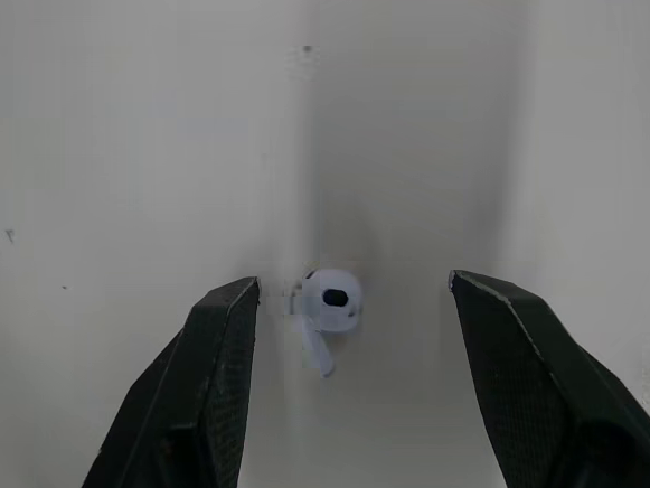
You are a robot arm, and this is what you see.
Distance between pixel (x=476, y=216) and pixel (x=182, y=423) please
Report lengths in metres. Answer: approx 0.079 metres
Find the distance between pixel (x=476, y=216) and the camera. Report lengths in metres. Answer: I'd say 0.106 metres.
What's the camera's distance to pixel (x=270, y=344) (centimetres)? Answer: Estimated at 10.8 centimetres.
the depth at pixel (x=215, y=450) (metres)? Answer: Its depth is about 0.066 metres.
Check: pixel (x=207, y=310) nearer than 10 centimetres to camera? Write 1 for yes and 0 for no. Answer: 1
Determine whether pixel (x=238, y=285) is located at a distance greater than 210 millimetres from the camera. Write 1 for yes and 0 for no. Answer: 0
